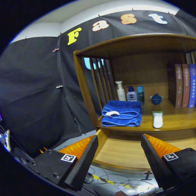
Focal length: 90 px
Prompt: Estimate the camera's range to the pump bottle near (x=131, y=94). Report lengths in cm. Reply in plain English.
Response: Roughly 48.8 cm.

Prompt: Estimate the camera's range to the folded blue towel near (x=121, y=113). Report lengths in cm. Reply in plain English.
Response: Roughly 37.2 cm.

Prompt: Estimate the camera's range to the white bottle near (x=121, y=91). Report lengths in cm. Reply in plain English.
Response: Roughly 50.9 cm.

